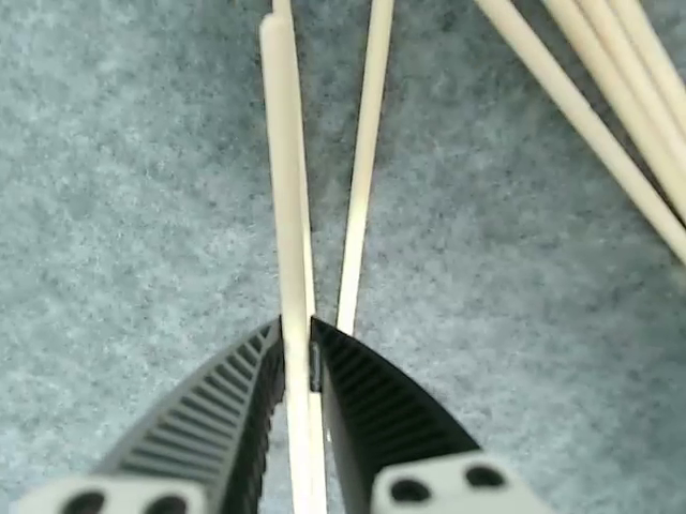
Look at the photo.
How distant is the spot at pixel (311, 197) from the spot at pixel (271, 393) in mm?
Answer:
~63 millimeters
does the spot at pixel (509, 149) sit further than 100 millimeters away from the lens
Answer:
yes
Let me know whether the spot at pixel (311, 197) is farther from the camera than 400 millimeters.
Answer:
no
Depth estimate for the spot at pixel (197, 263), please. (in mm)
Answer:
~160 millimeters
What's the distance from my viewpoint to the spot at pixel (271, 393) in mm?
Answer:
~111 millimeters
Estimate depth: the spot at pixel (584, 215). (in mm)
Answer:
~145 millimeters
